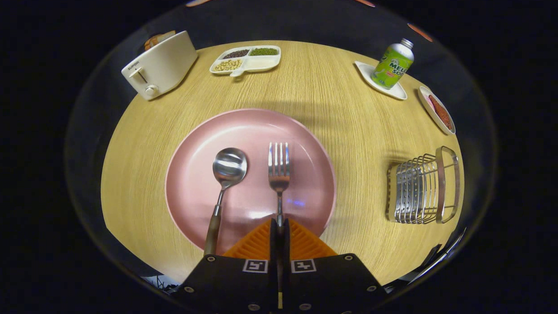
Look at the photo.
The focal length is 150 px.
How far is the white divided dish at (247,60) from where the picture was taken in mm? approx. 257 mm
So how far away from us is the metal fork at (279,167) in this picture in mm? approx. 169 mm
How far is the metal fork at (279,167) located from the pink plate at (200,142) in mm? approx. 115 mm
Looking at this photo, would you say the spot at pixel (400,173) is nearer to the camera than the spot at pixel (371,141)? yep
